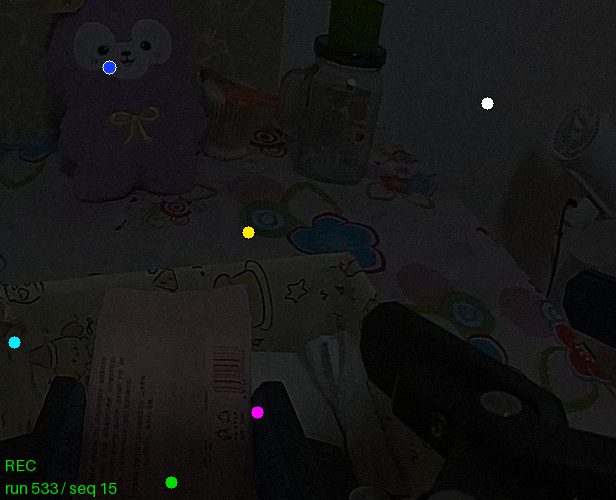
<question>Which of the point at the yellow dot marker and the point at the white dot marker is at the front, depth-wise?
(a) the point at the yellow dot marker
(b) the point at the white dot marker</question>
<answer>a</answer>
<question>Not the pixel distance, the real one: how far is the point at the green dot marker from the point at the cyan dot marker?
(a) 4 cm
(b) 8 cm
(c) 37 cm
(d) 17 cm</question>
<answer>d</answer>
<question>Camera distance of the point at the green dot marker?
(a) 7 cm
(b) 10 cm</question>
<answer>b</answer>
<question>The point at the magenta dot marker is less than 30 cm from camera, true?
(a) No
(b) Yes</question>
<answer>b</answer>
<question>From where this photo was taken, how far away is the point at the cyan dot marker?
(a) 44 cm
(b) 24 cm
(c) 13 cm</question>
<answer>b</answer>
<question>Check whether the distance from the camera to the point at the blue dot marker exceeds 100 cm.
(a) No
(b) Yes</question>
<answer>a</answer>
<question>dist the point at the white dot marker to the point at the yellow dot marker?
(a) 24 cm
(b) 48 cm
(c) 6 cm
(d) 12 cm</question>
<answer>b</answer>
